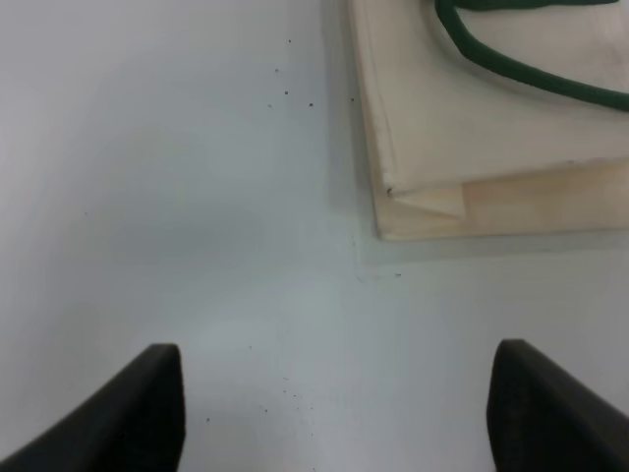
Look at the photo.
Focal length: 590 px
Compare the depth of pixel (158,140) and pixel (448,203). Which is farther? pixel (158,140)
